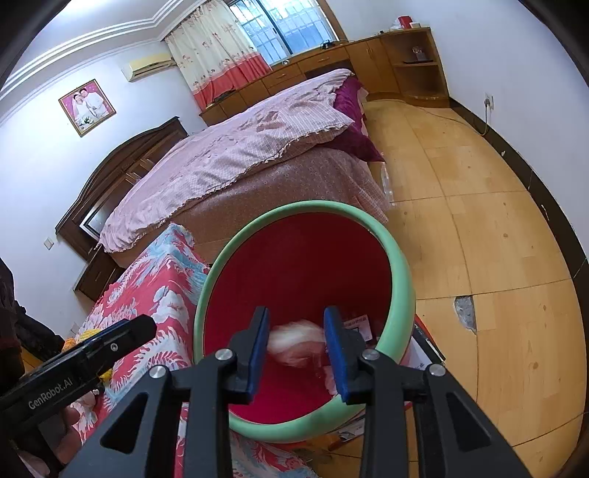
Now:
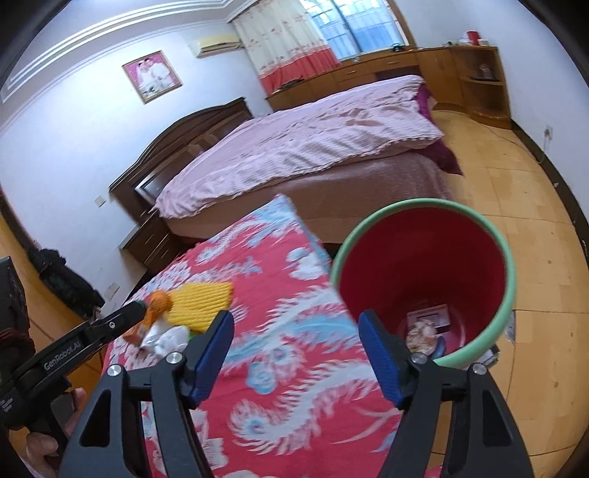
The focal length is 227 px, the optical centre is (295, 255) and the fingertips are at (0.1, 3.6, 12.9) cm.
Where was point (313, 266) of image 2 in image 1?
[166, 307]
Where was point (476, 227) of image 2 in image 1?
[356, 224]
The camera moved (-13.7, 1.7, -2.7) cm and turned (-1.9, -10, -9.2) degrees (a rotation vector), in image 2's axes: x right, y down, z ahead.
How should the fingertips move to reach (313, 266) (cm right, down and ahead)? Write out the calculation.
Same point in image 1: (166, 307)
Lens distortion: too large to triangulate
Depth ≈ 27.7 cm
Right of the camera = (x - centre x) · depth / focal length = (313 - 295) · 27.7 / 227 = 2.2 cm
Down from the camera = (y - centre y) · depth / focal length = (266 - 255) · 27.7 / 227 = 1.3 cm
From the fingertips = (right, down, depth) - fingertips = (2.2, 1.3, 27.7) - (0.1, 3.6, 12.9) = (2.1, -2.3, 14.8) cm
Between the fingers? no
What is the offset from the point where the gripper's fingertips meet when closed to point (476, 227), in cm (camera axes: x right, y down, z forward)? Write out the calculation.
Same point in image 1: (356, 224)
Lens distortion: too large to triangulate
Depth ≈ 22.4 cm
Right of the camera ≈ 23.8 cm
Down from the camera ≈ -3.7 cm
From the fingertips = (right, down, depth) - fingertips = (23.8, -3.7, 22.4) - (0.1, 3.6, 12.9) = (23.7, -7.3, 9.5) cm
Between the fingers? no
